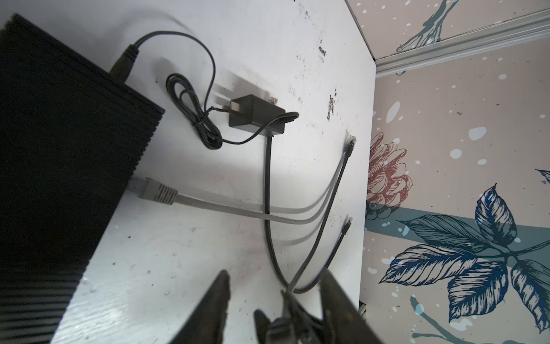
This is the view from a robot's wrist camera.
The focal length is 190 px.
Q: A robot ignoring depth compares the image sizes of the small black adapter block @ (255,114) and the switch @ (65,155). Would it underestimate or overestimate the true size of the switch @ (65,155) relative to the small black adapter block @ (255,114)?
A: overestimate
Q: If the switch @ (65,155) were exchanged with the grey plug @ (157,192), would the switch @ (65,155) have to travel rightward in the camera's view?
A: yes
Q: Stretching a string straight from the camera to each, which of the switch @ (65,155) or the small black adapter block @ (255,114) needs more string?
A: the small black adapter block
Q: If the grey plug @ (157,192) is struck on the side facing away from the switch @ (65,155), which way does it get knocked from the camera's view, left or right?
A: left
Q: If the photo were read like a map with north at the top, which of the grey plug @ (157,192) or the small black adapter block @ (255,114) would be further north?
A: the small black adapter block
